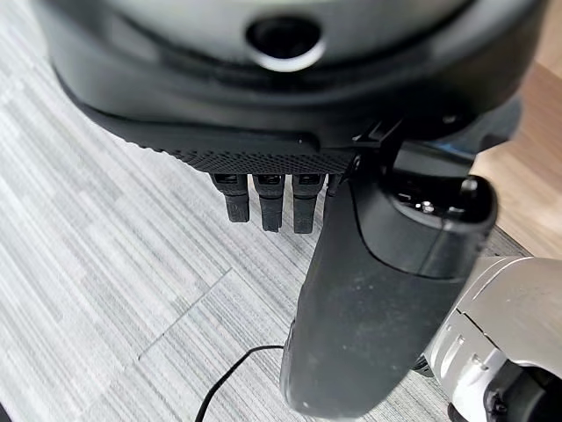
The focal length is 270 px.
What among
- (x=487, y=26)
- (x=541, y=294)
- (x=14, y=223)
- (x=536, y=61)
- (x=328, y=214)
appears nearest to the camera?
(x=487, y=26)

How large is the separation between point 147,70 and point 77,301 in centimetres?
84.3

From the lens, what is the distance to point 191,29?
3.8 cm

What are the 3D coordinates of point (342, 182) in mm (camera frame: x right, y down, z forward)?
(11, -9, 61)

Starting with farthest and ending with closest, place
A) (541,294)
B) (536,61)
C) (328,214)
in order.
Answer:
(536,61)
(541,294)
(328,214)

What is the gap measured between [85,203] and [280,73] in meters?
0.88

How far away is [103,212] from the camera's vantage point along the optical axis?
2.334 feet

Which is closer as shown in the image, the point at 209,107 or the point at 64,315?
the point at 209,107

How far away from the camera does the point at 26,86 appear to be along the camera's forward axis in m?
0.81

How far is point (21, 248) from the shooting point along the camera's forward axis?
2.309ft

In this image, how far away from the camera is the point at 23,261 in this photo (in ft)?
2.28

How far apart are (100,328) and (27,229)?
0.35 metres

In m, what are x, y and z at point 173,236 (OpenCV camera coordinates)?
(-0.312, 0.042, 0.687)

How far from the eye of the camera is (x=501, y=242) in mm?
623

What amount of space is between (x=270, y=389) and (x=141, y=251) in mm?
461

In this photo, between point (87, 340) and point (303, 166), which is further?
point (87, 340)

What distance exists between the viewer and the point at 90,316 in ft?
2.15

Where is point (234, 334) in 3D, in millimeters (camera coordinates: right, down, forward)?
(-143, 268, 629)

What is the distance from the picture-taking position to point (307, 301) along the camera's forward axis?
2.91 inches

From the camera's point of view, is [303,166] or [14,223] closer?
[303,166]

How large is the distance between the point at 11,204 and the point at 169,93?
1.03 m

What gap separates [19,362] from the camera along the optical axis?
64.0 cm

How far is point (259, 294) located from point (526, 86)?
0.77 m
